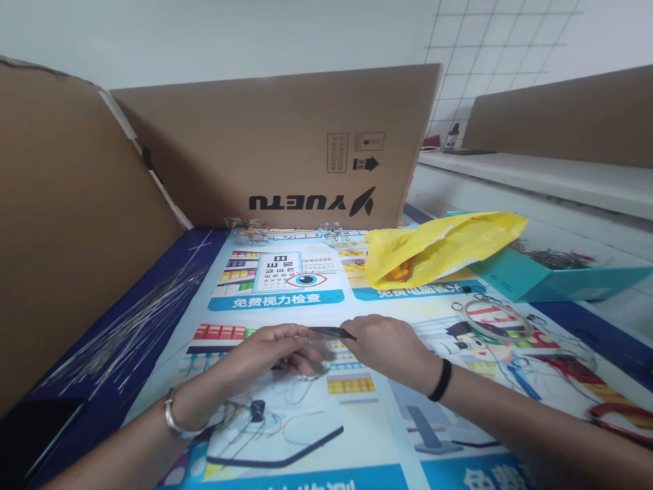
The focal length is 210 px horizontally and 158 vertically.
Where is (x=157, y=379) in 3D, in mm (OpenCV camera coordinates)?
(-221, 235, 265)

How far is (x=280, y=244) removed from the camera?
1.929ft

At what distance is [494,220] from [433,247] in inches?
4.54

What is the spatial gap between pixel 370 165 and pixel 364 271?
1.095 feet

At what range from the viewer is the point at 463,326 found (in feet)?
1.17

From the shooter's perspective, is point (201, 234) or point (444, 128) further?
point (444, 128)

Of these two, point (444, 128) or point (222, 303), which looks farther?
point (444, 128)

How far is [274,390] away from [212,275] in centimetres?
31.2

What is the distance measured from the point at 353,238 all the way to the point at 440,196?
18.59 inches

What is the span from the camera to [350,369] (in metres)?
0.29

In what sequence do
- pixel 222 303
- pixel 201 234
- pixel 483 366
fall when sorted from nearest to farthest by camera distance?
pixel 483 366 → pixel 222 303 → pixel 201 234

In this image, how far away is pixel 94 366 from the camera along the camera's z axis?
278mm

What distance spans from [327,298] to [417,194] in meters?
0.82

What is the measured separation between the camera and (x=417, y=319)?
36.5 cm

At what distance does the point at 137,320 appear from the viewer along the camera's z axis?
1.157 ft

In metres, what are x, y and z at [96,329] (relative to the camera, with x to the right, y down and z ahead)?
(-0.386, 0.189, 0.331)

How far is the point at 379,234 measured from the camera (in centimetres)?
53.7

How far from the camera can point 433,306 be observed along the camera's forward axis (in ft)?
1.28

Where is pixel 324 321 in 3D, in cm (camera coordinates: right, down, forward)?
(-0.4, 16.7, 35.5)

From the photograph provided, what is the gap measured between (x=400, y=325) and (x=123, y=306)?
0.48 meters

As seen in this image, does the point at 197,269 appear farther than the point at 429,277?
Yes

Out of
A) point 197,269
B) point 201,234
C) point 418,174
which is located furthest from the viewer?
point 418,174

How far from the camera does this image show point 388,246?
50.3 centimetres
